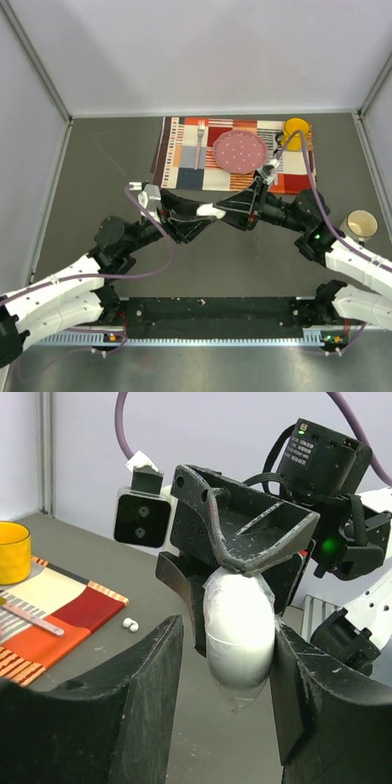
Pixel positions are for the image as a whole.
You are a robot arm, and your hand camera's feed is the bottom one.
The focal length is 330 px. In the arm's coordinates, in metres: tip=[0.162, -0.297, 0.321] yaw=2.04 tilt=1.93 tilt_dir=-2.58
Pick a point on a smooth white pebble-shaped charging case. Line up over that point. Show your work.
Smooth white pebble-shaped charging case: at (240, 648)
Going straight down, the gripper lands at: (222, 622)
Offset right in the image ≈ 0.004 m
Offset up in the image ≈ -0.032 m
Image right, in the arm's axes = (cos(yaw), sin(yaw)) = (cos(2.04), sin(2.04)) = (-0.452, 0.892)
Image up, in the arm's axes = (-sin(yaw), cos(yaw)) = (-0.892, -0.452)
Move = offset right · image right + offset up · image up = 0.004 · (-0.452, 0.892) + (-0.032) · (-0.892, -0.452) = (0.027, 0.018) m
New position = tip + move = (0.162, -0.297) + (0.027, 0.018) = (0.189, -0.279) m
Distance to move = √(0.027² + 0.018²) = 0.032 m
Already lined up (within 0.02 m)? 0.032 ≥ 0.02, so no
